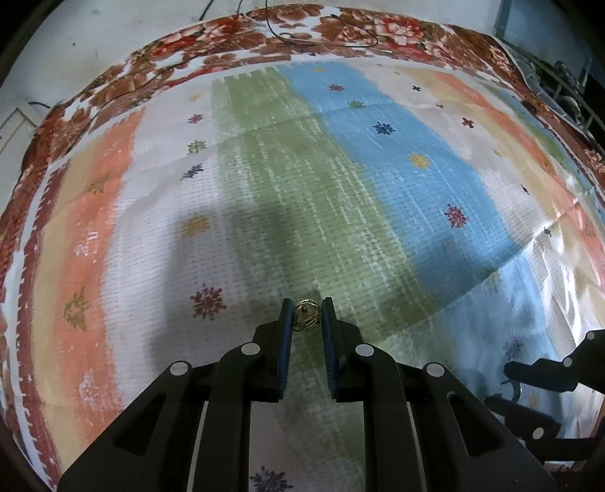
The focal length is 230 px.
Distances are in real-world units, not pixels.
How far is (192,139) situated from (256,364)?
22.9 cm

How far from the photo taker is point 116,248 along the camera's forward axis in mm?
145

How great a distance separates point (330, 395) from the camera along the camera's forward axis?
108mm

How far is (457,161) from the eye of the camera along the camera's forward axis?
18.5cm

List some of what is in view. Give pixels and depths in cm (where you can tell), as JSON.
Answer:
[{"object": "small gold openwork ring", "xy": [307, 319]}, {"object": "striped cloth", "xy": [378, 197], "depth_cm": 16.5}]

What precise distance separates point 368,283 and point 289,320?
0.06 meters

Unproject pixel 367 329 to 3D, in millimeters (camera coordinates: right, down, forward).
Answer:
(35, 45, 124)

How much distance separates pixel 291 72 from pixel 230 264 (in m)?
0.32

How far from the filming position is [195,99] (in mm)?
250

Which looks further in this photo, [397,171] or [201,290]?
[397,171]

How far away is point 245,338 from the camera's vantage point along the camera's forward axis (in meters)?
0.12

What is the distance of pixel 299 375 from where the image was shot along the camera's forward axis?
11.3cm

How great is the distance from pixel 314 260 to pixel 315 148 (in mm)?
105

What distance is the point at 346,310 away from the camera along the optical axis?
0.13 meters

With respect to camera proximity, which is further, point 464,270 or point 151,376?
point 464,270

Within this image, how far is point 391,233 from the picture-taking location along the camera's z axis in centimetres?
15.1

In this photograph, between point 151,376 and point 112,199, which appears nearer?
point 151,376

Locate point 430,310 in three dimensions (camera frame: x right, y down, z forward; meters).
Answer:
(0.077, 0.038, 0.127)
